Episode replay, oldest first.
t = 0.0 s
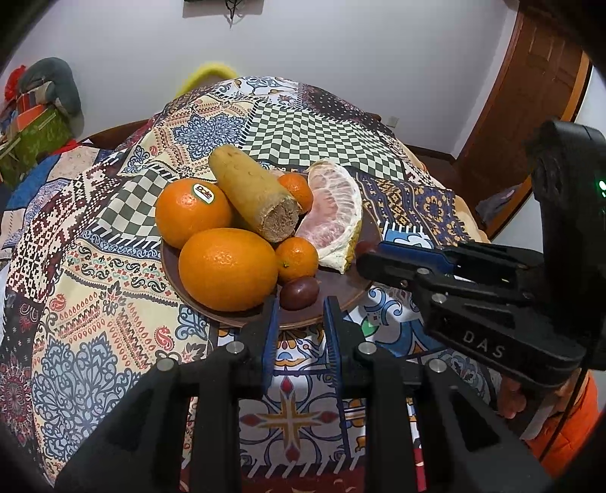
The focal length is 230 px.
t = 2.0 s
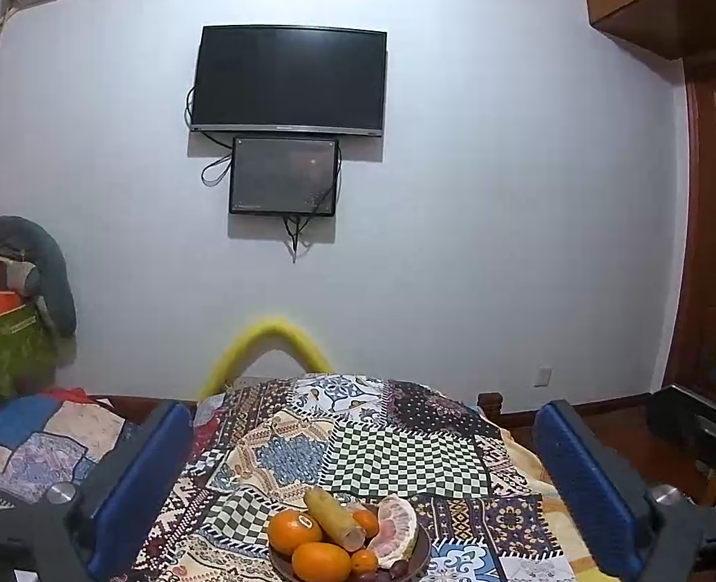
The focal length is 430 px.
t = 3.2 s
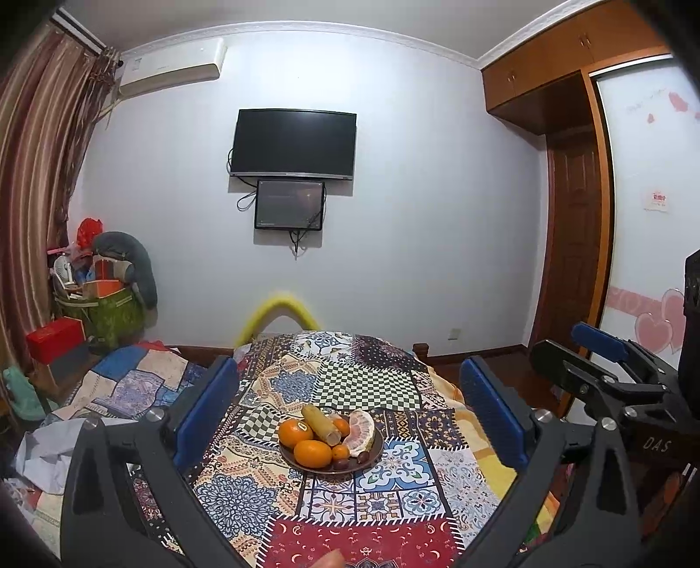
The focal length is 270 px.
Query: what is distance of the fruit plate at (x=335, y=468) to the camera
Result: 36.4 cm
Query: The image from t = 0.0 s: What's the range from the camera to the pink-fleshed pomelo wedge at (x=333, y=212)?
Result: 19.4 cm
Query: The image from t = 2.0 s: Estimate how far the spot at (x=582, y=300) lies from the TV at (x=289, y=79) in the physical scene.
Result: 163.0 cm
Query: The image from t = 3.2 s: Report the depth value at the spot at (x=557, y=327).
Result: 168.1 cm
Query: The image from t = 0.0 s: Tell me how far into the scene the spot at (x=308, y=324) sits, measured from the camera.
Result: 13.5 cm
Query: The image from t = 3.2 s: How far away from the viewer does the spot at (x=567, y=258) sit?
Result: 160.9 cm
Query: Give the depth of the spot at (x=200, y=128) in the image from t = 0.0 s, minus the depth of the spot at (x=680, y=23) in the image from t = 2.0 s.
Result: -91.6 cm
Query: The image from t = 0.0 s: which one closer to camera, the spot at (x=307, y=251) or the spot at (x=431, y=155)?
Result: the spot at (x=307, y=251)
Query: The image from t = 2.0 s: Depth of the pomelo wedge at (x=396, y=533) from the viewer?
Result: 44.7 cm
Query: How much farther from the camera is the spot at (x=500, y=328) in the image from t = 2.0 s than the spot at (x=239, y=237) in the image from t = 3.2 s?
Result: 30.0 cm
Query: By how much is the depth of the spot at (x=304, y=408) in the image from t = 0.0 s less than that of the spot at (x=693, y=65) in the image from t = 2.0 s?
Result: 140.0 cm
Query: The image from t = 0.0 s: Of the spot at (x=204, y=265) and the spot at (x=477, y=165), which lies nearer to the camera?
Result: the spot at (x=204, y=265)
